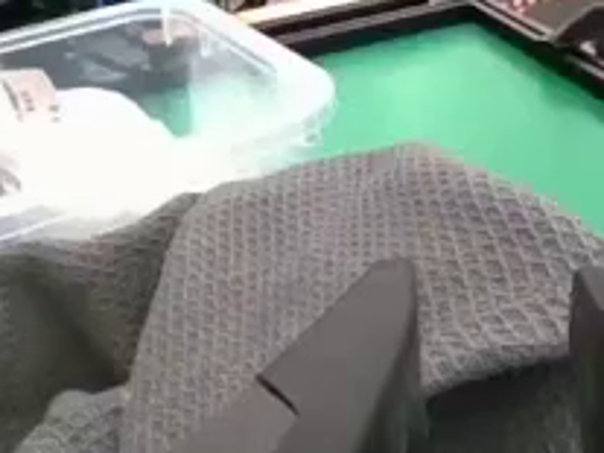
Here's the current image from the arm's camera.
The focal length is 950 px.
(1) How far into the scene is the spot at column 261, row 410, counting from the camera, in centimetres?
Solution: 7.2cm.
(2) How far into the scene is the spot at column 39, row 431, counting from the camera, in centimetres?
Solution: 22.6cm.
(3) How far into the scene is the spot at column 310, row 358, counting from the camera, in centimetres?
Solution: 8.0cm.
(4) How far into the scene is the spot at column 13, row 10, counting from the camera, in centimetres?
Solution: 56.6cm.
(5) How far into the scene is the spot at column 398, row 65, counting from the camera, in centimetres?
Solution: 74.9cm.
